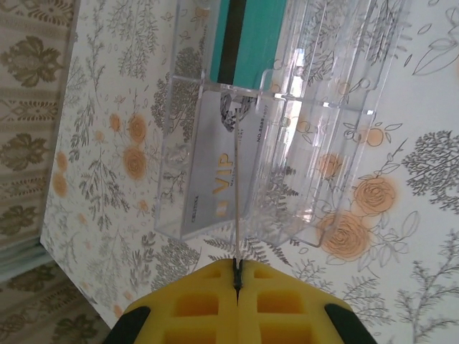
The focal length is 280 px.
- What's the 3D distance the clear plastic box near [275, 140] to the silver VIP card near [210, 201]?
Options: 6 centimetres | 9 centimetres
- 9 centimetres
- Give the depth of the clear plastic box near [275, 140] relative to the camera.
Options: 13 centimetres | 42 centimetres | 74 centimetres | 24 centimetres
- 24 centimetres
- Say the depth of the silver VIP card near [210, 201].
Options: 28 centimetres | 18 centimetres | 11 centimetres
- 18 centimetres
